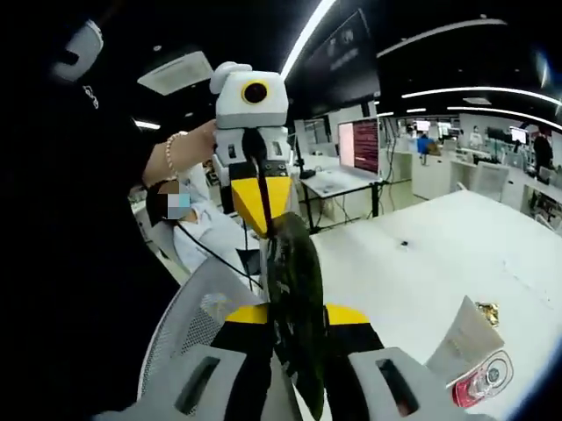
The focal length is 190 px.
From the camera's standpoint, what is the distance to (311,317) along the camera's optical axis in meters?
0.07

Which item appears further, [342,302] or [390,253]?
[390,253]

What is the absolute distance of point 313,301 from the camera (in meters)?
0.07

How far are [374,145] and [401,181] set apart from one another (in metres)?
3.53

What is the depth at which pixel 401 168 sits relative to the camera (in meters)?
3.32

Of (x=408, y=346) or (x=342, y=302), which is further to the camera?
(x=342, y=302)

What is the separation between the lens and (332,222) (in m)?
2.21

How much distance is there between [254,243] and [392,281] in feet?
2.21

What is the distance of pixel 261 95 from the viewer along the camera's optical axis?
14.6 centimetres

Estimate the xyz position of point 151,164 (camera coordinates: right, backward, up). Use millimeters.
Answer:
(-265, -263, 103)

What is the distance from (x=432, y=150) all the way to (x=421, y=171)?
402mm

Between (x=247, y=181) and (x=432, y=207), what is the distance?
82.1cm

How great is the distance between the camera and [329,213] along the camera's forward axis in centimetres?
223.2

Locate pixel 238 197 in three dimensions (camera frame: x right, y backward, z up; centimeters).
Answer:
(-3.9, -12.9, 1.5)

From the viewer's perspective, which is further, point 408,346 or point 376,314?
point 376,314

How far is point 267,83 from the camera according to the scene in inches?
5.50

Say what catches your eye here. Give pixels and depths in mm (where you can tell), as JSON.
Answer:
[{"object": "red-lidded jar", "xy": [483, 381]}, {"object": "pouch", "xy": [461, 338]}, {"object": "thin dark flat packet", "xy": [294, 298]}, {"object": "monitor", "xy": [360, 145], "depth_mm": 711}]

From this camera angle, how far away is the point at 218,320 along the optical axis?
0.23 m
